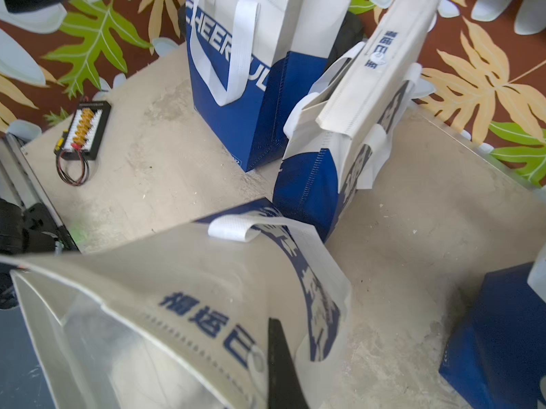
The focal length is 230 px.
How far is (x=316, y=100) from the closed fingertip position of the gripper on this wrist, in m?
0.170

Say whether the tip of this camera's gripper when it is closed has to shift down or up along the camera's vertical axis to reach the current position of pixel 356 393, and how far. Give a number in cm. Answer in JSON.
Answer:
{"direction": "down", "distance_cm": 21.5}

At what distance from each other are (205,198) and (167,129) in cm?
18.5

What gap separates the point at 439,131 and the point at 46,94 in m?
0.882

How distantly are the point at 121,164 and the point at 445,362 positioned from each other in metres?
0.664

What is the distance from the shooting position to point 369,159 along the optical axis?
24.7cm

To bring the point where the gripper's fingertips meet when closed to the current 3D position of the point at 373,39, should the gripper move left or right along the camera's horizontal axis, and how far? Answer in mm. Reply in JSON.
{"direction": "right", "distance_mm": 96}

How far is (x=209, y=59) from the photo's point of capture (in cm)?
34.0

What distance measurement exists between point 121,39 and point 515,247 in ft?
3.027

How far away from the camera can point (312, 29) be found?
0.294m

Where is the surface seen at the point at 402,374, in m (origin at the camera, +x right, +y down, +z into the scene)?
(0.198, 0.242, 0.360)

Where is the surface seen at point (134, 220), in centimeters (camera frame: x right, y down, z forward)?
(-26.8, 2.9, 43.3)

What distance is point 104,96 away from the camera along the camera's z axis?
536 mm

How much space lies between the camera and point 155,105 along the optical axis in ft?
1.733

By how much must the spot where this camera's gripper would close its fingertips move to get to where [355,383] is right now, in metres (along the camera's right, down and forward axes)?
(0.128, 0.203, 0.259)

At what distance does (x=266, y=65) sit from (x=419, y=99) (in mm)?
453

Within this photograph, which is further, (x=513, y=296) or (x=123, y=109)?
(x=123, y=109)

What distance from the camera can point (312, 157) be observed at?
28.0 centimetres

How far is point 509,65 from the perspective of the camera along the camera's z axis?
0.413m

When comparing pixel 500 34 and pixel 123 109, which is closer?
pixel 500 34

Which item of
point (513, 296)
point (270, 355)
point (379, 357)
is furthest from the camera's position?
point (379, 357)

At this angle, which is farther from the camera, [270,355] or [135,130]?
[135,130]

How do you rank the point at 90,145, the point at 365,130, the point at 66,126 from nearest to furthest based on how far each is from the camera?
the point at 365,130 → the point at 90,145 → the point at 66,126

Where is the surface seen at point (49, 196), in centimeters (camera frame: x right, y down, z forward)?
(-45.6, -1.6, 44.7)

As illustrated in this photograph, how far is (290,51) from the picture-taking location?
312 millimetres

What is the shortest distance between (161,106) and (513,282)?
0.698 metres

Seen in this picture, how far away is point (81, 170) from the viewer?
18.37 inches
